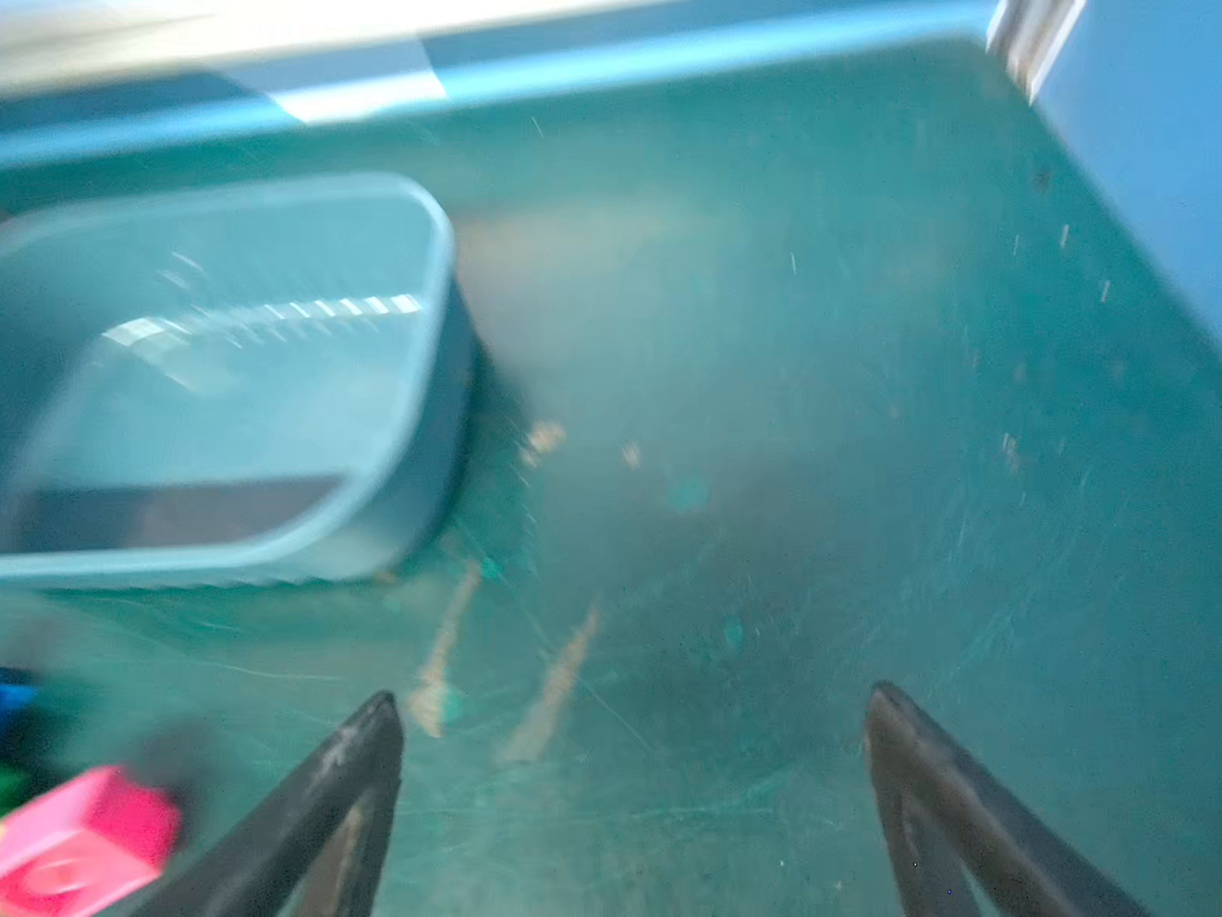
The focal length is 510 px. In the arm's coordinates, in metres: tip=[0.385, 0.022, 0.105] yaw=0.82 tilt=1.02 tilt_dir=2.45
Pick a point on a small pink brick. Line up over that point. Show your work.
Small pink brick: at (85, 845)
Going straight down, the gripper lands at: (643, 735)
Gap right in the picture ≈ -0.166 m
Gap up in the picture ≈ -0.025 m
Picture right, in the arm's axes = (cos(yaw), sin(yaw)) = (cos(0.82), sin(0.82)) = (0.682, 0.731)
Picture up, in the arm's axes = (-sin(yaw), cos(yaw)) = (-0.731, 0.682)
Move = gap right · picture right + gap up · picture up = -0.166 · (0.682, 0.731) + (-0.025) · (-0.731, 0.682) = (-0.095, -0.138) m
Target = tip + move = (0.385, 0.022) + (-0.095, -0.138) = (0.290, -0.116) m
Distance to move = √((-0.095)² + (-0.138)²) = 0.168 m
Lined up to begin with (within 0.02 m)? 0.168 ≥ 0.02, so no
